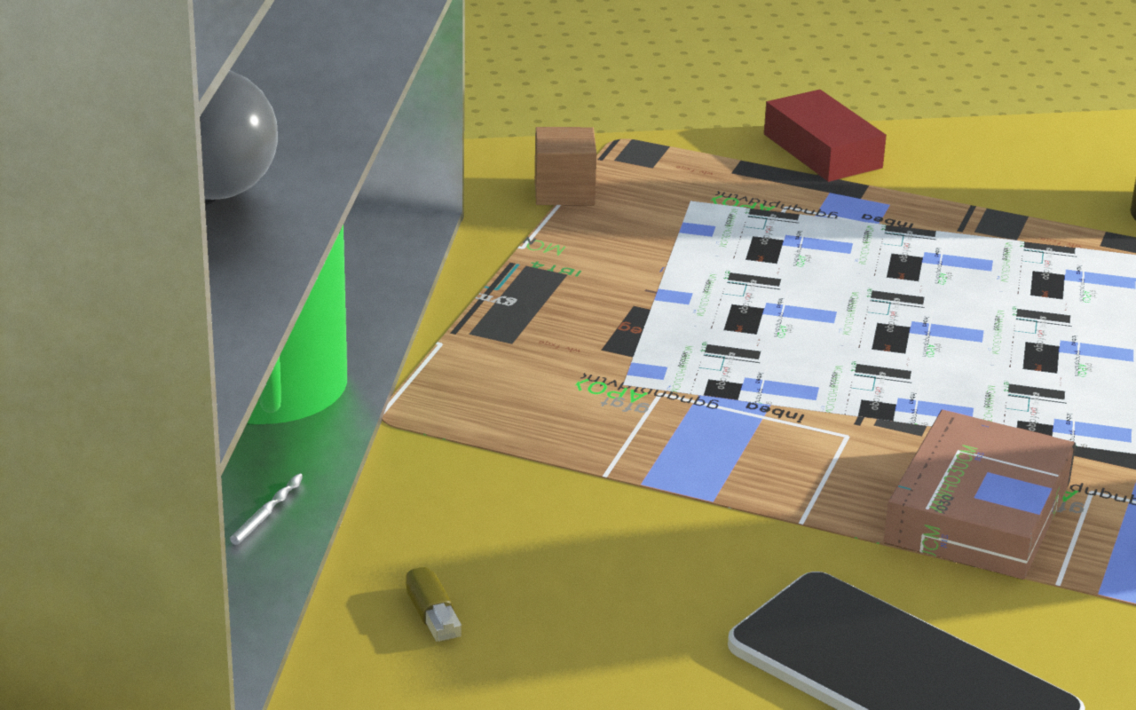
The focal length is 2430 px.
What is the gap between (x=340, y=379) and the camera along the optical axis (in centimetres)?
123.3

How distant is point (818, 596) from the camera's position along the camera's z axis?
1099mm

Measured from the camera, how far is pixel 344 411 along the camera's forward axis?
1.23m

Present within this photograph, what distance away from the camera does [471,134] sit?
320.6 centimetres

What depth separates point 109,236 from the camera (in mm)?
862

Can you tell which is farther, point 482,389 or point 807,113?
point 807,113

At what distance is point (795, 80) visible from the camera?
132.88 inches

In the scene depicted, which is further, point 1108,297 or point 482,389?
point 1108,297

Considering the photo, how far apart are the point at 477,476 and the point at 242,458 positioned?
0.12 metres

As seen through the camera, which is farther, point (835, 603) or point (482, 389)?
point (482, 389)

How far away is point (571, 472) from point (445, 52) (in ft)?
0.94

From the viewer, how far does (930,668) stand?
1.06 m

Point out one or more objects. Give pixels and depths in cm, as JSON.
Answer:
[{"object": "plug", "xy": [432, 603], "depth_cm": 108.1}, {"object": "cube", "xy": [565, 166], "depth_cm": 141.5}]

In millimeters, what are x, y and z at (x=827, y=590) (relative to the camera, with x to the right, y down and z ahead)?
(118, 107, 1103)

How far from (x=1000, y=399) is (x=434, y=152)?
1.170 feet

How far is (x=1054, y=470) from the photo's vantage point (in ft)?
3.80

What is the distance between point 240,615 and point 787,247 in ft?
1.47

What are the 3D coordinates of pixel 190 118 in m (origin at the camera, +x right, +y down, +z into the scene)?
(-0.129, -0.081, 0.833)
